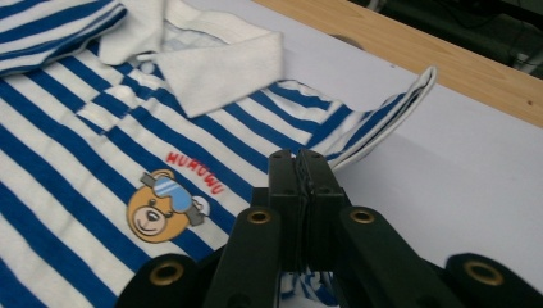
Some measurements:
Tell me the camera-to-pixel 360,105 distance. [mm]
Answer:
Around 190 millimeters.
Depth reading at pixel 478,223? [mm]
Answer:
I'd say 151 millimeters.
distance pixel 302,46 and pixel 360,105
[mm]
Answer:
Around 68 millimeters.
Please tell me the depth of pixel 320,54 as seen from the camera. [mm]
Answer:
Close to 215 millimeters.
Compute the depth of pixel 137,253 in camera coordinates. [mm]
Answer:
Depth: 123 millimeters.
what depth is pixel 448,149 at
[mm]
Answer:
Approximately 178 millimeters.
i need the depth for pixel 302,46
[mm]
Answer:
That's 217 millimeters.
